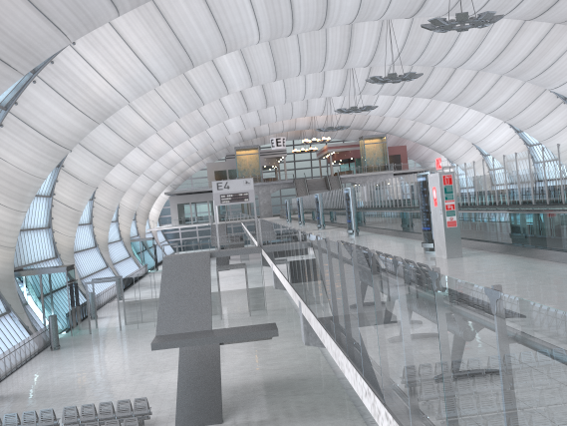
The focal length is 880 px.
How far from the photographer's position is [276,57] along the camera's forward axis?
211ft

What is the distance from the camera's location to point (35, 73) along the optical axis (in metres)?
43.2

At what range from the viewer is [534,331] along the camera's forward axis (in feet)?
9.09

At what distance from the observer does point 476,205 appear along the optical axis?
2580cm

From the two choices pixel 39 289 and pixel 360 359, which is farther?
pixel 39 289

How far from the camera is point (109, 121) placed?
6318 centimetres

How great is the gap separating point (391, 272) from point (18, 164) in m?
43.8

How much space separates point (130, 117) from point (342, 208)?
17.3 m

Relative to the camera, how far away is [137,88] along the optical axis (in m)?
48.6

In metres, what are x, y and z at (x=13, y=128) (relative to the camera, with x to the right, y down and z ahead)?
(-13.43, -4.24, 44.91)

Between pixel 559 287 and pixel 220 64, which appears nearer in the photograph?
pixel 559 287

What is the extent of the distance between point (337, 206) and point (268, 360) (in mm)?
24354

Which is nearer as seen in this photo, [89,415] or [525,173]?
[525,173]

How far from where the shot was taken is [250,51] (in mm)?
62791

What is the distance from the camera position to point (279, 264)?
19.6 metres

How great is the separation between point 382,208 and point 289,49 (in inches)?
1026

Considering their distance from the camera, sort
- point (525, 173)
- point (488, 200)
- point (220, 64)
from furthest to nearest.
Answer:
point (220, 64), point (488, 200), point (525, 173)

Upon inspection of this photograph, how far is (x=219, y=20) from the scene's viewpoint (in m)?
45.8

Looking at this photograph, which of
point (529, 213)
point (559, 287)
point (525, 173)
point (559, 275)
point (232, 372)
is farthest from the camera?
point (232, 372)

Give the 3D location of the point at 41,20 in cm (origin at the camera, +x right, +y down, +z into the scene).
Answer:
(-788, -628, 2920)

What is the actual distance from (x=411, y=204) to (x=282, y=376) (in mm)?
8481

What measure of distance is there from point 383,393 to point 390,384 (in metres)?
0.37

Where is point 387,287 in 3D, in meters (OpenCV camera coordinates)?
(0.65, 0.47, 5.52)
